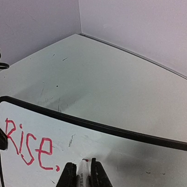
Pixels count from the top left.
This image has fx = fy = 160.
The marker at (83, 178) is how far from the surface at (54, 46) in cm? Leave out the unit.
65.2
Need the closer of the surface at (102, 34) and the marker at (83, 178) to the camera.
marker at (83, 178)
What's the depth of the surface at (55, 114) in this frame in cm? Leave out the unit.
14.0
